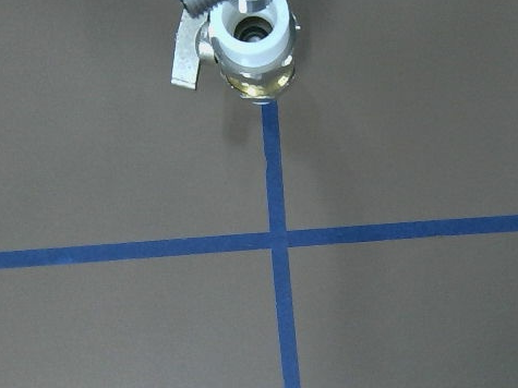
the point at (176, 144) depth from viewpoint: 0.306 m
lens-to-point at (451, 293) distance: 0.295 m
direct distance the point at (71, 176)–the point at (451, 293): 0.238 m
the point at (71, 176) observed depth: 0.307 m
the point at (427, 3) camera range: 0.306 m
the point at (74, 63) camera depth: 0.310 m
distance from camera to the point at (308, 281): 0.299 m
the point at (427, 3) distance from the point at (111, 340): 0.279 m
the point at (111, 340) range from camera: 0.300 m
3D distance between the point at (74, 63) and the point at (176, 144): 0.077 m
